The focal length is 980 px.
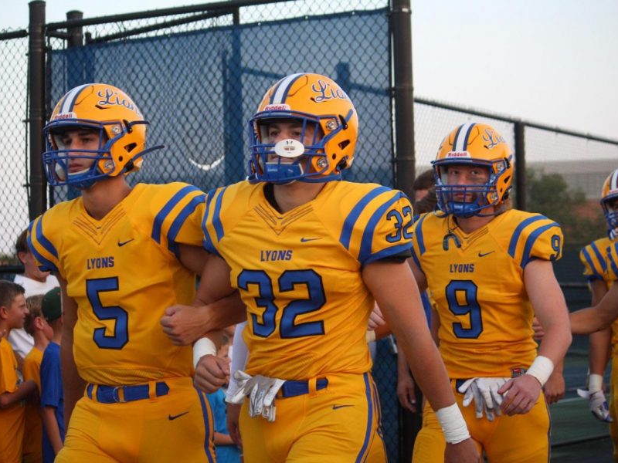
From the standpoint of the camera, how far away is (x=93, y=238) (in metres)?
3.96

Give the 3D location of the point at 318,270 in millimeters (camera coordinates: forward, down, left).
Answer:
(3336, 133, -33)

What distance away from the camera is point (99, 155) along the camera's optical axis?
3.99 metres

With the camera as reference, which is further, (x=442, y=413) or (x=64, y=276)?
(x=64, y=276)

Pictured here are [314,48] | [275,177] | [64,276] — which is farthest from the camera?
[314,48]

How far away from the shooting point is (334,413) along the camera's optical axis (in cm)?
330

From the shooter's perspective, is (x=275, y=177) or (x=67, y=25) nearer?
(x=275, y=177)

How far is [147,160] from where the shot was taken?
7.10 meters

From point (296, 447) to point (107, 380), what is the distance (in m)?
1.00

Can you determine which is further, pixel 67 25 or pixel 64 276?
pixel 67 25

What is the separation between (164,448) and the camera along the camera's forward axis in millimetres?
3841

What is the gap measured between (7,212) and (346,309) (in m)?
4.68

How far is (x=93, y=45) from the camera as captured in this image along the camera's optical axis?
724 centimetres

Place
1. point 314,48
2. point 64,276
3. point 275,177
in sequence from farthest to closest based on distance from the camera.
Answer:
1. point 314,48
2. point 64,276
3. point 275,177

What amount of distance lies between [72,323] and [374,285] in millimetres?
1531

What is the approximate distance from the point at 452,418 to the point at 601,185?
34.5 ft

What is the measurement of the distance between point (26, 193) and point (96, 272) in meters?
3.62

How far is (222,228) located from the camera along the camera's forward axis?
3.56 metres

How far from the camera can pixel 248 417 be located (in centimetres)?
355

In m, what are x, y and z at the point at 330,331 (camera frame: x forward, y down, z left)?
(3.39, 0.35, -0.07)

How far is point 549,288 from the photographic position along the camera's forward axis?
14.8 ft

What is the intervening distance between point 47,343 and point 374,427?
336 centimetres

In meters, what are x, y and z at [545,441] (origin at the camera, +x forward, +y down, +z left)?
(4.58, 0.98, -1.11)
